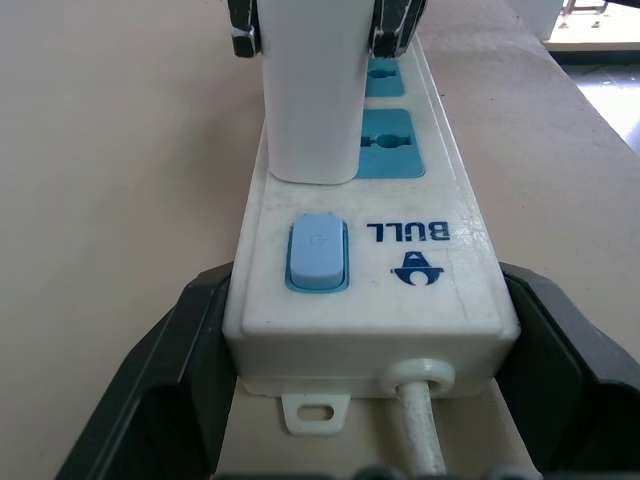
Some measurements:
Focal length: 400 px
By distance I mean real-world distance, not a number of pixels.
### How far from the spot at (576, 188) is the spot at (119, 258)? Tell me briefly.
About 166 millimetres.

### hey which is further back, the spot at (178, 195) or the spot at (426, 408)
Tell me briefly.
That's the spot at (178, 195).

### Estimate the true distance between the spot at (527, 48) and the white charger near (312, 90). Tell me briefly.
About 204 millimetres, straight-line.

### what depth is the white charger near (312, 90) at
Tell me briefly.
The camera is 81 millimetres from the white charger near (312, 90).

### How far away from the viewer does the spot at (416, 253) sit? Tell me briefly.
It's 84 millimetres away.

### Of the two, the spot at (527, 48) and the spot at (119, 258), which one is farther back? Tell me briefly.
The spot at (527, 48) is deeper.

### Is distance camera to the spot at (576, 188) smaller than 61 millimetres? (Y/N)
N

### How far is the spot at (314, 238) from me, looking through this camera? Tell me briefly.
It's about 82 millimetres away.

